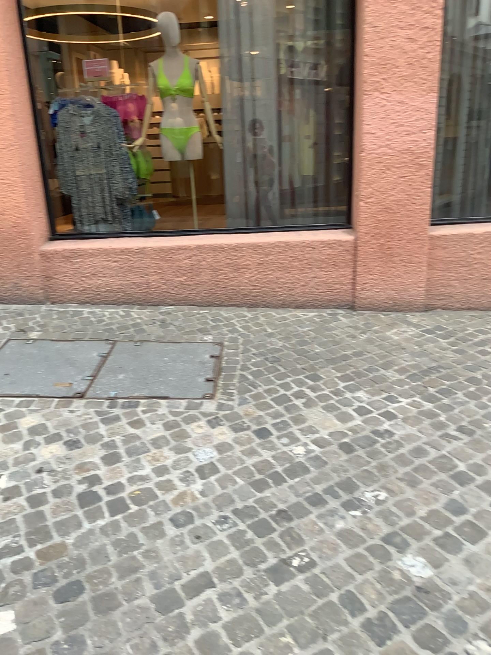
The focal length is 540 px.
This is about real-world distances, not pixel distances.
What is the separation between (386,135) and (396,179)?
1.00 ft

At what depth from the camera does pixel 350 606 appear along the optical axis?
1.68 m

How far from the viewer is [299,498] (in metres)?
2.14

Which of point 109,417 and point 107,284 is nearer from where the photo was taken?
point 109,417

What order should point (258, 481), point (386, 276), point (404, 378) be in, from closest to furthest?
point (258, 481) < point (404, 378) < point (386, 276)

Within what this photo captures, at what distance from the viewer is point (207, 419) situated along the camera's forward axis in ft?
8.81

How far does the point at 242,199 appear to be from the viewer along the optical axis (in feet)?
14.3

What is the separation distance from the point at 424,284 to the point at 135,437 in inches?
99.5

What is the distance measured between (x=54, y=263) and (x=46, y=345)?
0.87m

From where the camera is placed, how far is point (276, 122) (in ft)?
13.8

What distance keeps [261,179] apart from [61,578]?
3283 mm

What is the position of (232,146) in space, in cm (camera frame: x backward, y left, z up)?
(-423, 9, 135)

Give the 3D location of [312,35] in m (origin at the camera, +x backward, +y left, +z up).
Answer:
(-3.99, -0.50, 2.09)

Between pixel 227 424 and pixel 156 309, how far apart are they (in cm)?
164

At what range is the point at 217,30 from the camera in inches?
159

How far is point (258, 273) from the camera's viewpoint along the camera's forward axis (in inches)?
161

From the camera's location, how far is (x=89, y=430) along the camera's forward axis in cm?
260

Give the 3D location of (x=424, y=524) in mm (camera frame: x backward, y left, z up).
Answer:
(-1998, -661, -749)

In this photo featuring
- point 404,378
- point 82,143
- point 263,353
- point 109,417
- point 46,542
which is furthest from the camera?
point 82,143

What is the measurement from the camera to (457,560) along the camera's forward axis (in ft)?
6.05

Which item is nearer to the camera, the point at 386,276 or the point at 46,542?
the point at 46,542

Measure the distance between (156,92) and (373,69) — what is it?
1.65 metres
